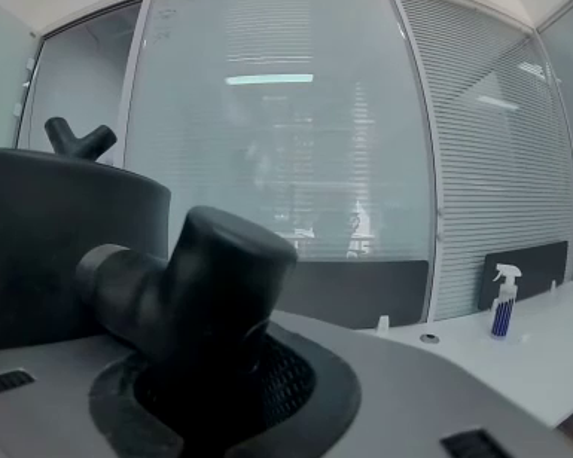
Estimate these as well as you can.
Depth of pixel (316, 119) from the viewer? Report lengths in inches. roughly 30.9 in
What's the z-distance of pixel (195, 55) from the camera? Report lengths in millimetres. roughly 724 mm
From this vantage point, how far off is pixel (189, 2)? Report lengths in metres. roughly 0.690 m
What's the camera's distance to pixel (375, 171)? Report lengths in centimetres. roughly 81.5 cm
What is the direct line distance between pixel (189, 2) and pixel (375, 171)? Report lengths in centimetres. roughly 117.2 cm
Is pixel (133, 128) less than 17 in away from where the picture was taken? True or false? false
